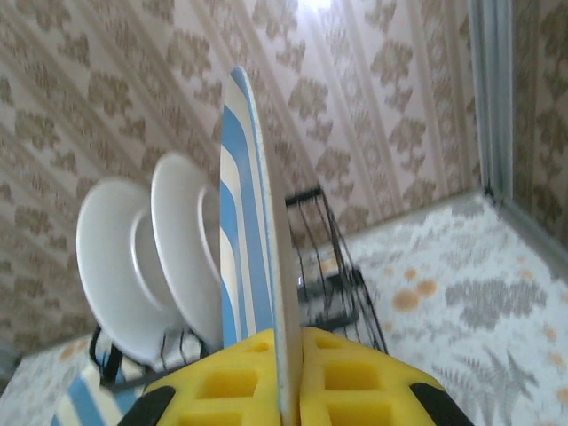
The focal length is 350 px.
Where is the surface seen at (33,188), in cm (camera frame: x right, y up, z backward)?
(-45.5, 4.3, -61.6)

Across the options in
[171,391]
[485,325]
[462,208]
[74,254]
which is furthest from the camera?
[74,254]

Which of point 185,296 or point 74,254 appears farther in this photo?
point 74,254

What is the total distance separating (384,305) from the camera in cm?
56.6

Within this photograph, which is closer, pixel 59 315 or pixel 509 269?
pixel 509 269

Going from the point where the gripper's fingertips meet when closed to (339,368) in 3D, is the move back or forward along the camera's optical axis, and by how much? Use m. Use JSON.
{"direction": "back", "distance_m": 0.022}

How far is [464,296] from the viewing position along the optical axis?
1.721 ft

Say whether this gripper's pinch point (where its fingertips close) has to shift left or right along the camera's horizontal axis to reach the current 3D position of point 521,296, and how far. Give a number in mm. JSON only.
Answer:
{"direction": "right", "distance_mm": 335}

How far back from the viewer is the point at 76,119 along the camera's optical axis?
0.55 meters

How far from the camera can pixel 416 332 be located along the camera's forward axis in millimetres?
513

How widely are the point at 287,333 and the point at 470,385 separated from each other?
478mm

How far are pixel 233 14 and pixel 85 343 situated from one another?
29.94 inches

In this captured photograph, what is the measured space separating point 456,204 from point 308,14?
0.44 m

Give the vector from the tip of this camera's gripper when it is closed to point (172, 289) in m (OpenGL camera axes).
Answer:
(-0.091, -0.025, -0.178)

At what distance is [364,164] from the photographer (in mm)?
649

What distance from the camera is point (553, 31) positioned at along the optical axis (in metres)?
0.42

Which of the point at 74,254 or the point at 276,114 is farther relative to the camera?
the point at 74,254

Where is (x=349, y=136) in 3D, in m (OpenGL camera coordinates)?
(0.111, 0.135, -0.613)

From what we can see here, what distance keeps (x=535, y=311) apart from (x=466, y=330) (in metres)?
0.09

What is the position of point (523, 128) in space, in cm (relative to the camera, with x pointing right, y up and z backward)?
(38.1, 13.6, -55.2)

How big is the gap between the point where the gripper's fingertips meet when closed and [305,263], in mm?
625

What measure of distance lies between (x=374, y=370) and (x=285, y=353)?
19 mm

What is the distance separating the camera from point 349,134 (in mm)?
610

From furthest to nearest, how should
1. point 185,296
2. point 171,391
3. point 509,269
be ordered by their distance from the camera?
point 509,269 > point 185,296 > point 171,391

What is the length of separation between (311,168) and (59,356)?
0.72 meters

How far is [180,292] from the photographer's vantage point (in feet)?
0.91

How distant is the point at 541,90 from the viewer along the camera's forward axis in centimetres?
47.7
